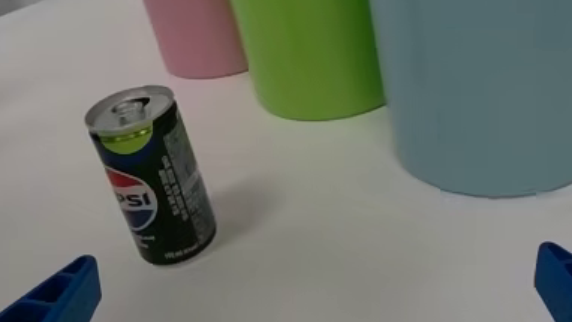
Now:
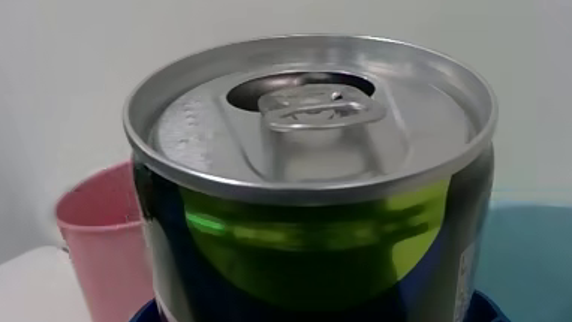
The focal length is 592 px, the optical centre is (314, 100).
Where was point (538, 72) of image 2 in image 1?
out of view
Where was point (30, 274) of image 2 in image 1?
out of view
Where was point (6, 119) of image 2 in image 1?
out of view
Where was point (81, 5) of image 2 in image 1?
out of view
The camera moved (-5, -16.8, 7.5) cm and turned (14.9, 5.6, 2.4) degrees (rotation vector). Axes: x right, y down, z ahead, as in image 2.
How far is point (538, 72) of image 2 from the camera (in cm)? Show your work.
Match in image 1: out of view, so can't triangulate
Estimated depth: about 37.1 cm
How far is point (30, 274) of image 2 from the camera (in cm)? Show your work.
Match in image 1: out of view, so can't triangulate
Estimated depth: about 89.6 cm
